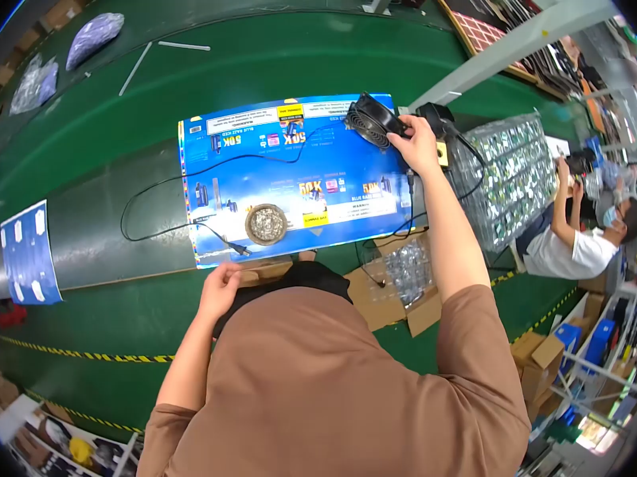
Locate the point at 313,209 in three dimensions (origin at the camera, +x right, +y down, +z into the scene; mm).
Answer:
(-11, -68, 571)

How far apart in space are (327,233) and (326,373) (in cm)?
38.5

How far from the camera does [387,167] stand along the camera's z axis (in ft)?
1.95

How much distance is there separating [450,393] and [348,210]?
0.46m

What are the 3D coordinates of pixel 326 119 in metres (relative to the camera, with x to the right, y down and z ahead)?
(0.021, -0.291, 0.553)

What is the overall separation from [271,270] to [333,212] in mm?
575

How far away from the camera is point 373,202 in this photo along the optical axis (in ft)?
1.95

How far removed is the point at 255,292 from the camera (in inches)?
18.27

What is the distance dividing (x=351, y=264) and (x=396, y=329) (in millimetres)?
520

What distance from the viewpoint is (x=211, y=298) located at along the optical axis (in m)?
0.41

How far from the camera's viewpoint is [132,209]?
494 mm

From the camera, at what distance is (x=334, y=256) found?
4.049 feet

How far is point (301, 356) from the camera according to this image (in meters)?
0.27

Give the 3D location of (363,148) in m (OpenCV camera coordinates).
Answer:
(0.113, -0.224, 0.576)

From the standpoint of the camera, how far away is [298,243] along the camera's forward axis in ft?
1.87

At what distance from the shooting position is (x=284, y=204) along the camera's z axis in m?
0.56

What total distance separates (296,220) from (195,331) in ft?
1.08

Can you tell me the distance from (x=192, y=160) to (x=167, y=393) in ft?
1.64
